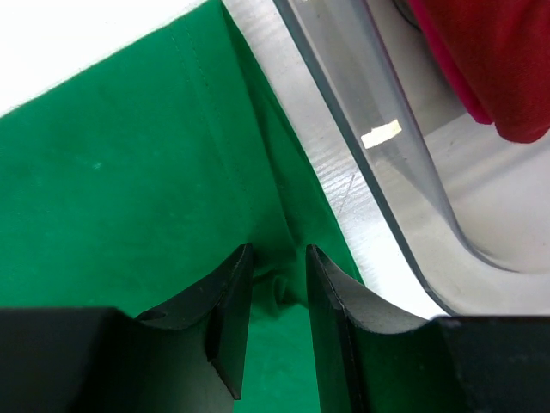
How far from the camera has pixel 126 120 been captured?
13.6cm

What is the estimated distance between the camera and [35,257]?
15.3cm

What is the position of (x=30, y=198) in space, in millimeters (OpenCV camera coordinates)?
(-108, -6, 143)

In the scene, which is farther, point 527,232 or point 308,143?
point 527,232

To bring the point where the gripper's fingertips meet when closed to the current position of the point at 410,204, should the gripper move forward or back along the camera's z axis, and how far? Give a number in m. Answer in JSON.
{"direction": "forward", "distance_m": 0.022}

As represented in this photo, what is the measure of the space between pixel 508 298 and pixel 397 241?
0.088 meters

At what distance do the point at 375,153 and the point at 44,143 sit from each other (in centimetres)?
14.2

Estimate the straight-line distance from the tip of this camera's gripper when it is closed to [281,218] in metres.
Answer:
0.017

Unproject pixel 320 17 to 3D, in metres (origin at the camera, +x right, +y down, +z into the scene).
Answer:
(0.016, -0.077, 0.134)

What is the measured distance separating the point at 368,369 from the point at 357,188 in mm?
119

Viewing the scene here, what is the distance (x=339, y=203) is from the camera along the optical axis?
168mm

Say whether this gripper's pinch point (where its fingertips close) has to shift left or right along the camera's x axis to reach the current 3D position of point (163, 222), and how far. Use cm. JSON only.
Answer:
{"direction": "left", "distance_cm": 5.2}

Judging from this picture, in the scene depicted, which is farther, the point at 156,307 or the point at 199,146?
the point at 199,146

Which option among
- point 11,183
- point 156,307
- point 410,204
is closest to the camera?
point 156,307

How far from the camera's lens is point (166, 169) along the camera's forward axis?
145 millimetres

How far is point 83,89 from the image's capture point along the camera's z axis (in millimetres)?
131

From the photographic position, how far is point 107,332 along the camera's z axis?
0.034m

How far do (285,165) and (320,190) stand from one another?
0.021 metres

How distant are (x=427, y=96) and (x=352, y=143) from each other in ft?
0.125

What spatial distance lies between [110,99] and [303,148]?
83 mm

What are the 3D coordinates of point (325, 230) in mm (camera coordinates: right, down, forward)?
(21, 9, 165)

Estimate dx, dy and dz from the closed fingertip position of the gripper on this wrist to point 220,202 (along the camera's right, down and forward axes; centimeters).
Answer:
(-2.6, -2.2, 0.3)

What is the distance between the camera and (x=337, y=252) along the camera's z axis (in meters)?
0.170

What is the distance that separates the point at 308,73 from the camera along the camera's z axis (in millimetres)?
144

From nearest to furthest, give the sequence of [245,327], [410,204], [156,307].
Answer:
[156,307] < [245,327] < [410,204]

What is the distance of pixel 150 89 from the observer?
0.436 feet

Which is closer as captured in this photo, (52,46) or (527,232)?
(52,46)
